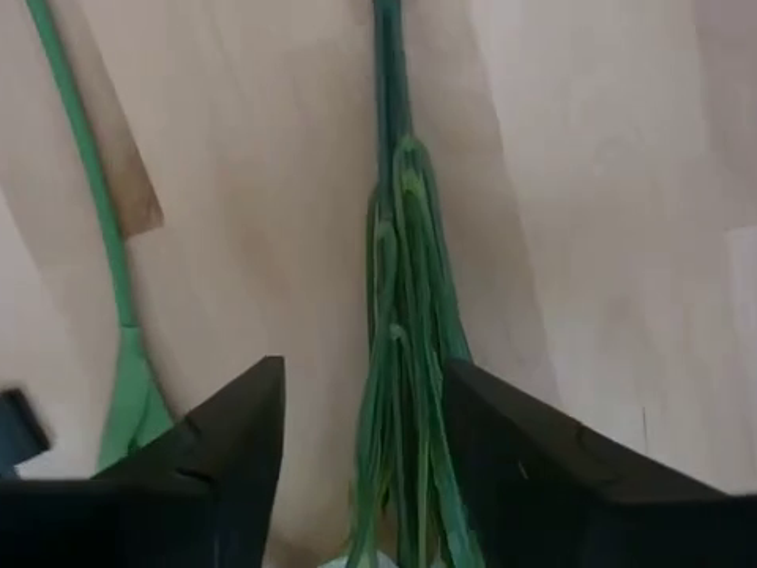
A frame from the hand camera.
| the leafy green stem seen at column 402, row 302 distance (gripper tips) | 0.031 m |
